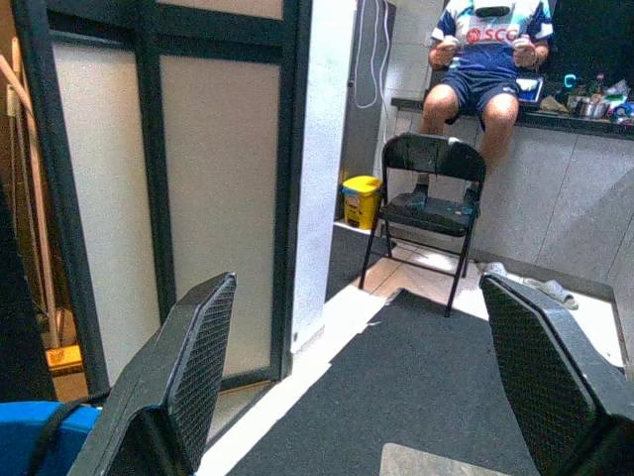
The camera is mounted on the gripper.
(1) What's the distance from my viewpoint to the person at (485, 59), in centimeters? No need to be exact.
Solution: 162 centimeters
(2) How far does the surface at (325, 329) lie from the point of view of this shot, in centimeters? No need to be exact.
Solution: 140 centimeters
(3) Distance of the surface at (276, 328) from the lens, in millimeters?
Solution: 1106 millimeters
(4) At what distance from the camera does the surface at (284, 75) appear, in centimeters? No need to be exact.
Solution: 87 centimeters
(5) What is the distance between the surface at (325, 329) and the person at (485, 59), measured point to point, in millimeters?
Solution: 1251 millimeters
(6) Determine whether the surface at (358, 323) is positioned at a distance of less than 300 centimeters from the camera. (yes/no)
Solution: yes
